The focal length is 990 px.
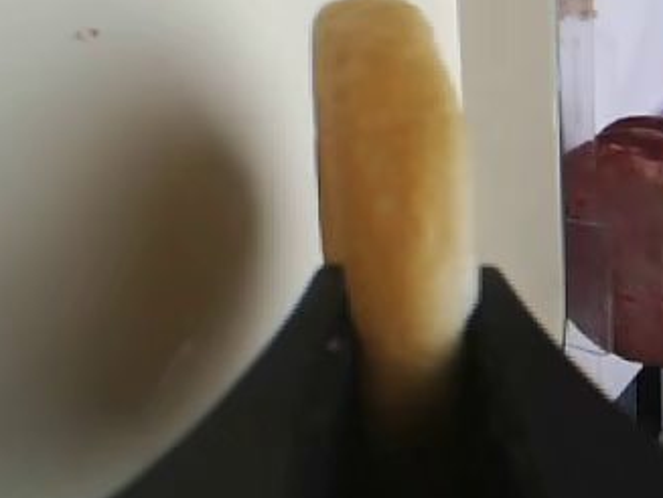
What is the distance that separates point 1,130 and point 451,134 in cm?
7.8

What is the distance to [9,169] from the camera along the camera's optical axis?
15.6 centimetres

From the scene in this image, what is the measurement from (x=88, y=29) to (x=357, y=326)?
0.083m

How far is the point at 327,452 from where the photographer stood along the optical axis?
0.267 feet

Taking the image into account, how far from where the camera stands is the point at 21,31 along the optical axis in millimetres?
152

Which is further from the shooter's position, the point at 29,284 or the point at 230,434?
the point at 29,284

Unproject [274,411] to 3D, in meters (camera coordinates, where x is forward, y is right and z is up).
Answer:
(0.086, -0.005, -0.013)

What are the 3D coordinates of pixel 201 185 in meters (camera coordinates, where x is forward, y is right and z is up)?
(0.187, -0.024, 0.012)

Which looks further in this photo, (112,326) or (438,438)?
(112,326)

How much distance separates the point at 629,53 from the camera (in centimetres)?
35.1

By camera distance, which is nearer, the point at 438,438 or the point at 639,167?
the point at 438,438

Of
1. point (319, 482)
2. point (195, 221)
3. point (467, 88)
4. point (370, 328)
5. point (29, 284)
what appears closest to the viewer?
point (319, 482)

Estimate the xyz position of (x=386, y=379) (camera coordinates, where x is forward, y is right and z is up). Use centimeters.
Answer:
(10.5, 0.6, -1.3)

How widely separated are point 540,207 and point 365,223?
166mm

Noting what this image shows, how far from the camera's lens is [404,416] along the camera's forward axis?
106 millimetres

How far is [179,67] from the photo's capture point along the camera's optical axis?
7.00 inches

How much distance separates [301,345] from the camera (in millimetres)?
98

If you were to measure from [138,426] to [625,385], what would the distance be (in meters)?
0.264

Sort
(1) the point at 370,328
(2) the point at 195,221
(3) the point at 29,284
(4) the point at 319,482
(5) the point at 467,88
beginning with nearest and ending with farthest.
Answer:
1. (4) the point at 319,482
2. (1) the point at 370,328
3. (3) the point at 29,284
4. (2) the point at 195,221
5. (5) the point at 467,88

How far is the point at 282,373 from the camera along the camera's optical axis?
9.2 cm

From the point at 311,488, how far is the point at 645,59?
12.78 inches

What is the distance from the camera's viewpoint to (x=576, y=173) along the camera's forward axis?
10.65 inches
